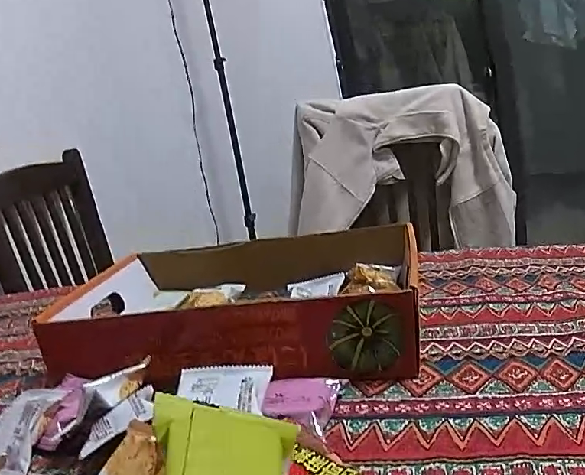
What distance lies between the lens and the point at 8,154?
3.641 ft

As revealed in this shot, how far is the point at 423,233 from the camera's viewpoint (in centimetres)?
138.1

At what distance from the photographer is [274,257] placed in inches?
25.32

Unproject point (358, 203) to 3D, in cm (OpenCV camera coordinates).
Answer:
(15.8, -8.3, 136.5)

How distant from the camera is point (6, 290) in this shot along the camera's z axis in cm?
101.5

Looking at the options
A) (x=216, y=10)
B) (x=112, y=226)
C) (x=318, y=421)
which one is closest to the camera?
(x=318, y=421)

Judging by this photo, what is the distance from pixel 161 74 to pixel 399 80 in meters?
0.878

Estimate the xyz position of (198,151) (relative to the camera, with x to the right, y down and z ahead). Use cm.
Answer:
(-31.9, -30.4, 195.4)

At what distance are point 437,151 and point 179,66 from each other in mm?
1004

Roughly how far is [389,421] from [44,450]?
0.250 m

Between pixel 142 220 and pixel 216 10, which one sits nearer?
pixel 142 220

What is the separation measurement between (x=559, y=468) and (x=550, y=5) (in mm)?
2461

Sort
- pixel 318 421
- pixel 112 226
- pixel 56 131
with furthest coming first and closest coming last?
pixel 112 226, pixel 56 131, pixel 318 421

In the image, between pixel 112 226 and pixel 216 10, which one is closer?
pixel 112 226

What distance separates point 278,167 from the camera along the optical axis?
1.992m

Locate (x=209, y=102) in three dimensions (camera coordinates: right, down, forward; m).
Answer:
(-0.274, -0.469, 1.911)

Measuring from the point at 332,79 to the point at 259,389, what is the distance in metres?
1.772

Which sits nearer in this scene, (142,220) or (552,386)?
(552,386)

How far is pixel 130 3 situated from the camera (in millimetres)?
1696

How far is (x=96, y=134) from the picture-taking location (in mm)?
1443

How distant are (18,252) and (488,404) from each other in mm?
999

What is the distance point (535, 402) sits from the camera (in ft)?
1.135

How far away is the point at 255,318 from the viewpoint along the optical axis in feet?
1.384
